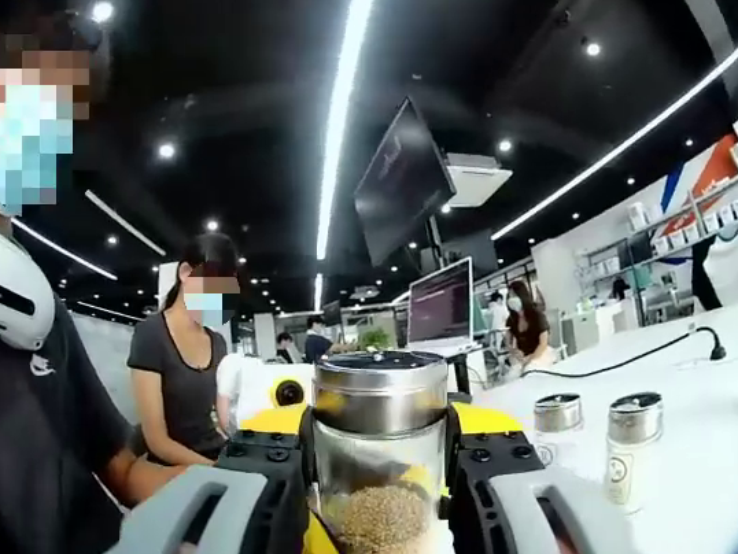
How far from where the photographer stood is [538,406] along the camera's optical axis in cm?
19.8

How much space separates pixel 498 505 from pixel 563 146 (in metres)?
4.215

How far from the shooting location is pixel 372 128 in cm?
278.3

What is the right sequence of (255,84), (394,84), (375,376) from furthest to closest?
(394,84) → (255,84) → (375,376)

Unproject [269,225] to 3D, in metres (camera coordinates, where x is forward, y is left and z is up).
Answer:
(4.383, 1.583, 0.814)

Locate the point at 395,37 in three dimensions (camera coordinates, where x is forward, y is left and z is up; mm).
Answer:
(1733, -193, 1919)

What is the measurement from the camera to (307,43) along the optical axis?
1.692m

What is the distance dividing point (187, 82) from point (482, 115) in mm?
2937

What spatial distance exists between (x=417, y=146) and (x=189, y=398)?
889mm

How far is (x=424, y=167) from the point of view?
2.444 feet

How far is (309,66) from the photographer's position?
1.926 meters

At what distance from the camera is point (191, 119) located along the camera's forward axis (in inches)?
85.43

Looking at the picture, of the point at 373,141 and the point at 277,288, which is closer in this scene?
the point at 373,141

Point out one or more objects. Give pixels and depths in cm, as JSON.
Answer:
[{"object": "steel cap", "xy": [383, 388], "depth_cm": 8.8}]

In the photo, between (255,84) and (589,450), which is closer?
(589,450)

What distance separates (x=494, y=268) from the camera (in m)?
1.868

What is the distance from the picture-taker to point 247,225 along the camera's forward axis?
427.7 cm

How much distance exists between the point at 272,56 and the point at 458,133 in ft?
6.994
